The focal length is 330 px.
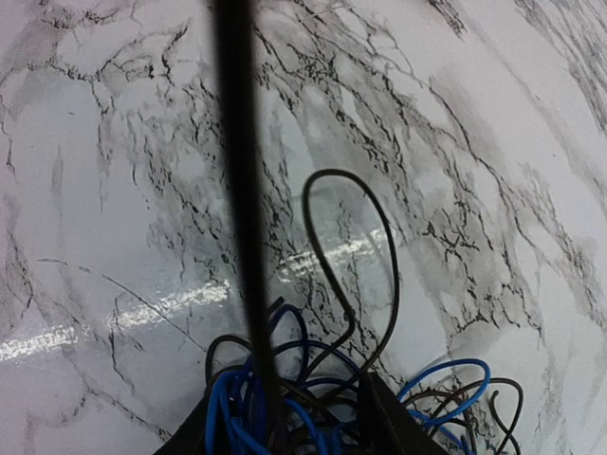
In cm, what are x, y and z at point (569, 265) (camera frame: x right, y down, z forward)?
(13.6, 2.0, 12.3)

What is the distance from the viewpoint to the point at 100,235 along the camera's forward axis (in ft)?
0.33

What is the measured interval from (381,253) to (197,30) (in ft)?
0.38

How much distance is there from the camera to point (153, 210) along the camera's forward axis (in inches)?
4.09

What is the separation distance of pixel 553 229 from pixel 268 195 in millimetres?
135

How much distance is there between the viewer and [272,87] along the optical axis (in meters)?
0.12

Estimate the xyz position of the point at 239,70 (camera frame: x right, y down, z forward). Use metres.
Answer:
(-0.022, -0.060, 0.116)

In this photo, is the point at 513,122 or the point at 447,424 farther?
the point at 513,122

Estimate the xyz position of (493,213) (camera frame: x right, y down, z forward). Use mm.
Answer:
(83, -5, 120)

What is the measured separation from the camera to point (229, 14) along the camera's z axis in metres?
0.12

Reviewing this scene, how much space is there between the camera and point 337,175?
0.373 ft

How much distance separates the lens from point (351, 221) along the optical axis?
112 mm

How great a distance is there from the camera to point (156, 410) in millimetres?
93

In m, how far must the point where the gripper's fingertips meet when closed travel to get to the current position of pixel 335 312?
0.03

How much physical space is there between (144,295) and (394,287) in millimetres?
85

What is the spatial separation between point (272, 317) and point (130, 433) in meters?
0.07

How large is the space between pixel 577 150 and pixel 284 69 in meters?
0.17

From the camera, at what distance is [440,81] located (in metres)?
0.13

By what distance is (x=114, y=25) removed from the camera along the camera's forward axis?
114 millimetres

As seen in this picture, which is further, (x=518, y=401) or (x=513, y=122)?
(x=513, y=122)

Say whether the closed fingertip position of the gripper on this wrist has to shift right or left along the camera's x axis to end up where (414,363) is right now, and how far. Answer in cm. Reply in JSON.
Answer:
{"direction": "right", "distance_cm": 4.2}

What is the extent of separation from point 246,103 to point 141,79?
0.04 meters

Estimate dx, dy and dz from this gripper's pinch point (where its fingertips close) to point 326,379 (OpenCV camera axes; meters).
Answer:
(0.009, 0.000, 0.008)

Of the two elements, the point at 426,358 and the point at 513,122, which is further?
the point at 513,122

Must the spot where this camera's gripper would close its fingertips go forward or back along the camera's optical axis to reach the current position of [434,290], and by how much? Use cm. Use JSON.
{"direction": "forward", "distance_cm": 1.8}
